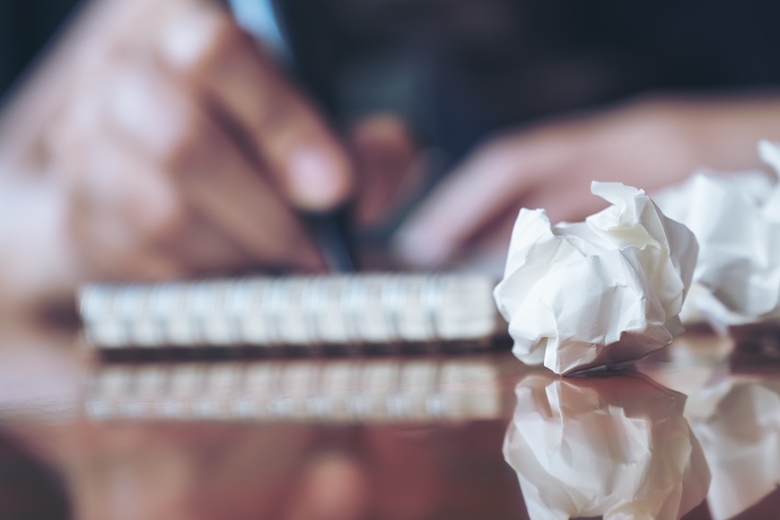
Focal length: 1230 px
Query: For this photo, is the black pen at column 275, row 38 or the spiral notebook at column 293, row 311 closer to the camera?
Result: the spiral notebook
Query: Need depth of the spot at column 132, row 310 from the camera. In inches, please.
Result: about 12 inches
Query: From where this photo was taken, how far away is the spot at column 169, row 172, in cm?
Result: about 45 centimetres
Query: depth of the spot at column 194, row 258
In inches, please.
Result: about 18 inches
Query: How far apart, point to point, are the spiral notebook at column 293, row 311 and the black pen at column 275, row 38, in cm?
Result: about 19 centimetres
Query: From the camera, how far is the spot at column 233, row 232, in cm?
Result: about 46 centimetres
